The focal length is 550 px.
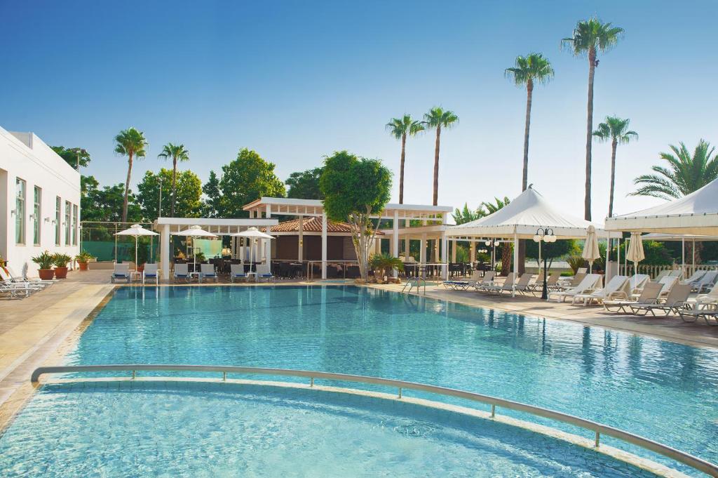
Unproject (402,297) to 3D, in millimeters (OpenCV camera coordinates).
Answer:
(1476, 1983, 18609)

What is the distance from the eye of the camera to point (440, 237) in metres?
28.6

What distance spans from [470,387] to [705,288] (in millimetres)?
15493

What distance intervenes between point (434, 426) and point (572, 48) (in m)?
31.4

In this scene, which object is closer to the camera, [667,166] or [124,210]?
[667,166]

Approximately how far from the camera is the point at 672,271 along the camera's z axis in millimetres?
19375

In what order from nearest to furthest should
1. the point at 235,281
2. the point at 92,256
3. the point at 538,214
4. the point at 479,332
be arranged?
the point at 479,332
the point at 538,214
the point at 235,281
the point at 92,256

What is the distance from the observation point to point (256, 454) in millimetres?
5047

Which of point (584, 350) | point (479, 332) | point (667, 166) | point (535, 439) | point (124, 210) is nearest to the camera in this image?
point (535, 439)

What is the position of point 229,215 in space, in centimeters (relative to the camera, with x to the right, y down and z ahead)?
(-1127, -202, 4816)

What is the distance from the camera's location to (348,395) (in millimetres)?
6594

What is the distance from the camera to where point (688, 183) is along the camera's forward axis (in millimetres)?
27750

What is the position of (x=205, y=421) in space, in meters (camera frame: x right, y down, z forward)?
(-1.62, 1.93, 5.85)

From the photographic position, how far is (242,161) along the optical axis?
158 feet

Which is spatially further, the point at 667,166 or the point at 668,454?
the point at 667,166

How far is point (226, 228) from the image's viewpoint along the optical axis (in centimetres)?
2628

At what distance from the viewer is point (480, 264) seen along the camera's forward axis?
98.9 ft

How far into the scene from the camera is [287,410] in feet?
20.5

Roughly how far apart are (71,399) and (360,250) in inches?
769

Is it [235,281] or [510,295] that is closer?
[510,295]

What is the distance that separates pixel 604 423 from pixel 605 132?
123ft

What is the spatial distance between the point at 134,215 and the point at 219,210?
7221 mm

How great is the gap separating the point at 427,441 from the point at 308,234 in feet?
80.8
